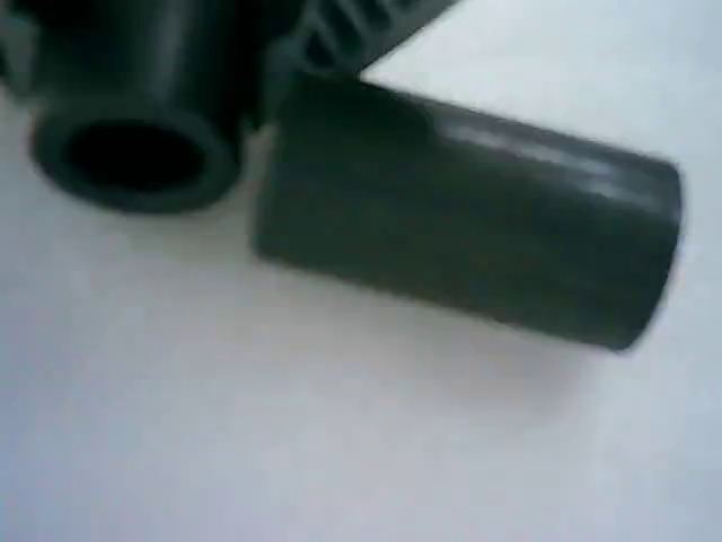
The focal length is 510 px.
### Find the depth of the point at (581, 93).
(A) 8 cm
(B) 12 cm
(B) 12 cm

